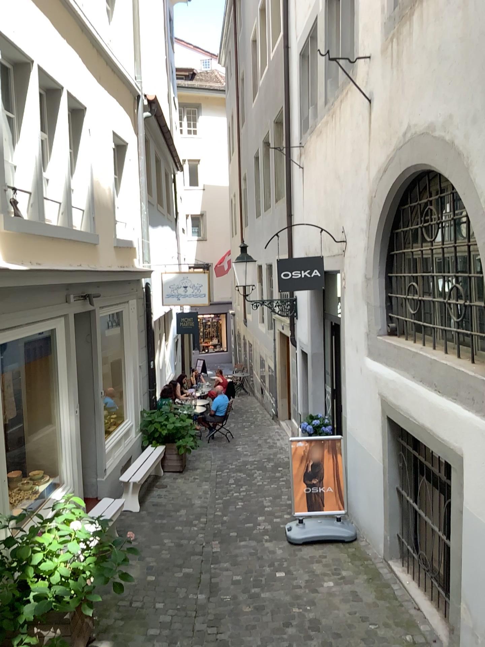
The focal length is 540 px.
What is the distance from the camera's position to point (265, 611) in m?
4.59

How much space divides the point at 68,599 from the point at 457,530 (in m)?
2.80

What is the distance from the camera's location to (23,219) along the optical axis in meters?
4.87

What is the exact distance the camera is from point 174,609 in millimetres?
4637

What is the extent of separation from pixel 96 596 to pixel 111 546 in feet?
1.22

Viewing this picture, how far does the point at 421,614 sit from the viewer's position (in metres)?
4.50

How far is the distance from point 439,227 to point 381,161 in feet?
2.97

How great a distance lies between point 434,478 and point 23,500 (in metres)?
3.51

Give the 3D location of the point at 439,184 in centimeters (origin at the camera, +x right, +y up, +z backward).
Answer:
(152, 106, -419)

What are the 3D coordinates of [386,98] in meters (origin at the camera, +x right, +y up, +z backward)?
(1.22, 1.90, -4.61)

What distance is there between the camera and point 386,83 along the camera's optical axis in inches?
181

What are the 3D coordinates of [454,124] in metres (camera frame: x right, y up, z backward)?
(1.34, 1.25, -3.43)

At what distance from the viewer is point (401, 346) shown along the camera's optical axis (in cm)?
484

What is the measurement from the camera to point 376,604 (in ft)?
15.5

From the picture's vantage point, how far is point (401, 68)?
4.26m

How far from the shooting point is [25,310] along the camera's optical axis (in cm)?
491

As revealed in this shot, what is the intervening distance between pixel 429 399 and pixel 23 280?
11.3 feet
